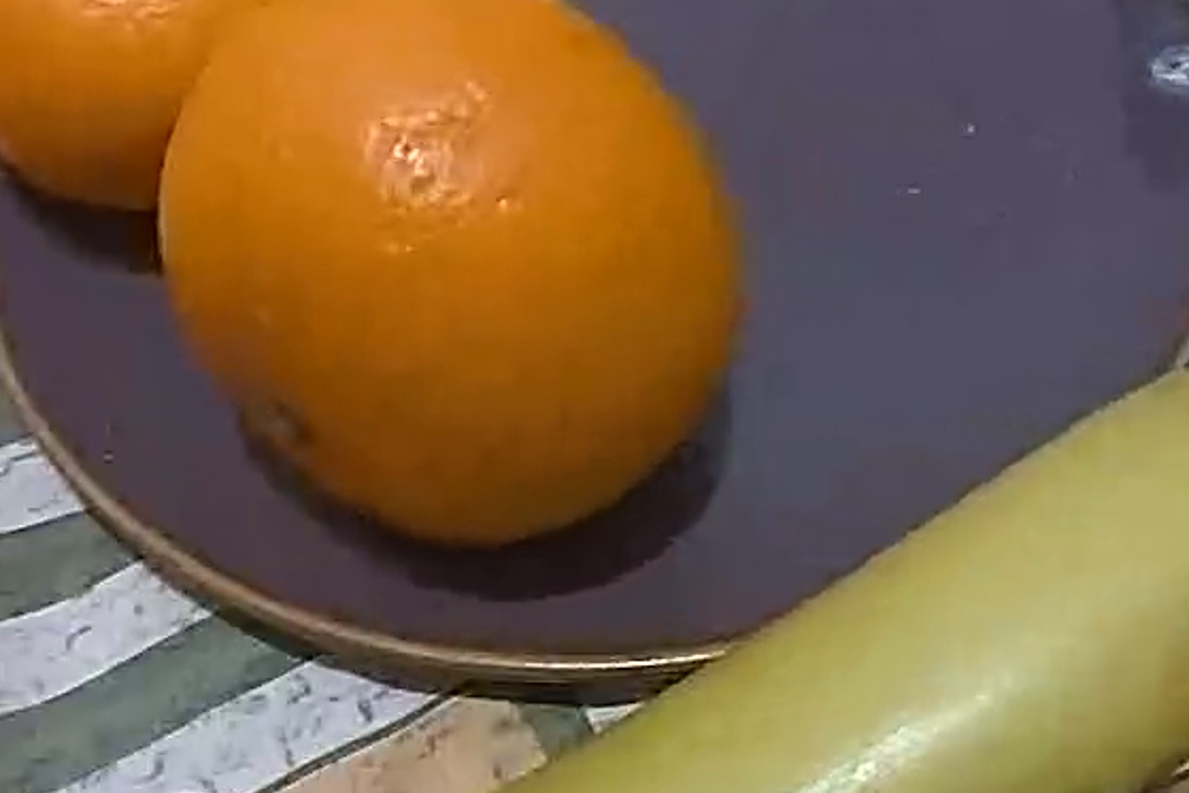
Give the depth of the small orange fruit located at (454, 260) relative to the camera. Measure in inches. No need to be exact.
5 inches
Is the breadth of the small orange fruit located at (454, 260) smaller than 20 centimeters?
yep
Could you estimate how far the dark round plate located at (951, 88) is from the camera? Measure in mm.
196 millimeters
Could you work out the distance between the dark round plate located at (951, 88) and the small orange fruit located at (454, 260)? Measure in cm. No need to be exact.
11 centimeters
